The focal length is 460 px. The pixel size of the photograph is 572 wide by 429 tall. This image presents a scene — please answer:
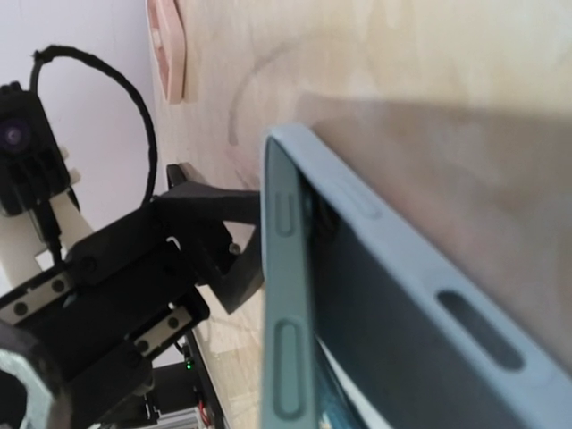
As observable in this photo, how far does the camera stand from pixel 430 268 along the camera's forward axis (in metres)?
0.082

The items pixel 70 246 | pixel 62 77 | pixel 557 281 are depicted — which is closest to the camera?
pixel 557 281

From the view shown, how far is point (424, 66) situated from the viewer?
0.277 feet

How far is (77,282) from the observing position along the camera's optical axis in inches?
7.65

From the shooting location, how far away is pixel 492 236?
7.5 centimetres

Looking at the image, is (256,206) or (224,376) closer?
(256,206)

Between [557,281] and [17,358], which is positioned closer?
[557,281]

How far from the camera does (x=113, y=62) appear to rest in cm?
62.6

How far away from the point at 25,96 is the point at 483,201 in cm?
18.4

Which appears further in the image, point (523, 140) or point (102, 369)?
point (102, 369)

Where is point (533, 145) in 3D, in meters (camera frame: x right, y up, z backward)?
(0.038, 0.011, -0.064)

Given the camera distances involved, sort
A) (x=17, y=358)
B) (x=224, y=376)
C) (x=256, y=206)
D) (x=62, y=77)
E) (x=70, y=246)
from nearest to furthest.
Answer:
(x=17, y=358) < (x=256, y=206) < (x=70, y=246) < (x=224, y=376) < (x=62, y=77)

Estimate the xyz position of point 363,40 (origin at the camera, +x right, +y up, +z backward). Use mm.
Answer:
(19, 41, -103)

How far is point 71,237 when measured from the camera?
0.678ft

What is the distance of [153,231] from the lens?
216 mm

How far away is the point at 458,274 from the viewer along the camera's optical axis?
3.20 inches

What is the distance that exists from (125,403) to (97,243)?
38.8 cm

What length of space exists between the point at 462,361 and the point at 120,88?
0.663 meters

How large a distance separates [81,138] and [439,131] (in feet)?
2.175

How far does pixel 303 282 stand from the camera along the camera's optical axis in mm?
79

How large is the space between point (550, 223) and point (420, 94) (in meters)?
0.038

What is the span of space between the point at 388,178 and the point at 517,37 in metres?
0.047

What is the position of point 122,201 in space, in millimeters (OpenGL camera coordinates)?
(-253, 21, -703)
